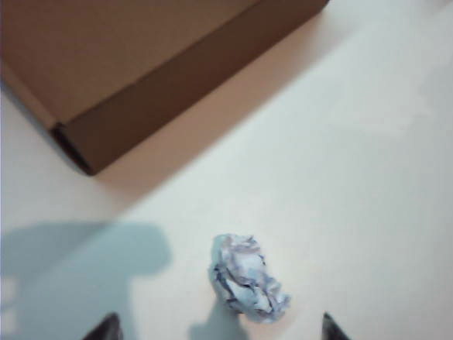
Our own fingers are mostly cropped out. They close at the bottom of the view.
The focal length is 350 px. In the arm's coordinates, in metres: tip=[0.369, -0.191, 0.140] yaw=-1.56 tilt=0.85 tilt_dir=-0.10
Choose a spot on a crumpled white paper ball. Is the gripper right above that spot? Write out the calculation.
Crumpled white paper ball: at (248, 276)
Spot straight below the gripper: (212, 317)
Error right in the picture ≈ 0.017 m
Error up in the picture ≈ 0.021 m
Picture right, in the arm's axes = (cos(yaw), sin(yaw)) = (cos(-1.56), sin(-1.56)) = (0.011, -1.000)
Picture up, in the arm's axes = (-sin(yaw), cos(yaw)) = (1.000, 0.011)
Move = error right · picture right + error up · picture up = 0.017 · (0.011, -1.000) + 0.021 · (1.000, 0.011) = (0.021, -0.017) m
Target = tip + move = (0.369, -0.191) + (0.021, -0.017) = (0.390, -0.208) m
Distance to move = √(0.021² + (-0.017)²) = 0.027 m
Lined up (within 0.02 m)? 0.027 ≥ 0.02, so no
